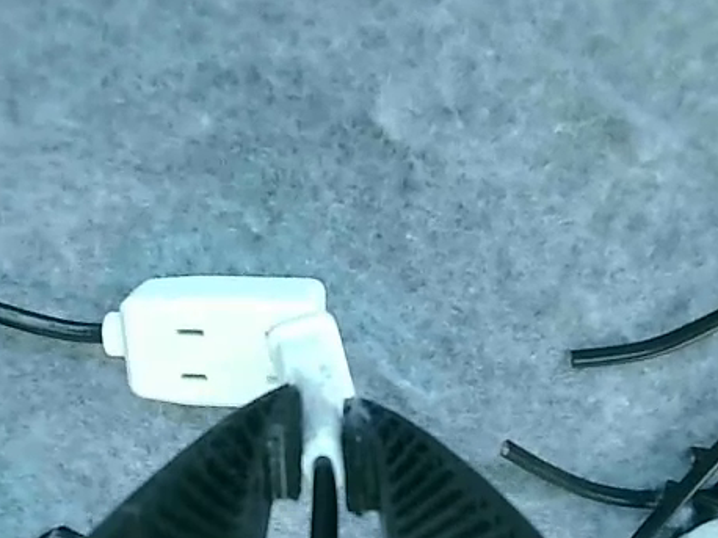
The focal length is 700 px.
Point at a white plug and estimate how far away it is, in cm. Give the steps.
Location: (190, 333)
Endpoints: (213, 276), (213, 405)
Span in pixels = 405 - 276 = 129 px
True span ≈ 3.3 cm
Depth = focal length · true span / span in pixels = 700 · 3.3 / 129 = 17.9 cm
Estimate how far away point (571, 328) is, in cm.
19.1
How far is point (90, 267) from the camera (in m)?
0.19
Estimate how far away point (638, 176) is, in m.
0.18
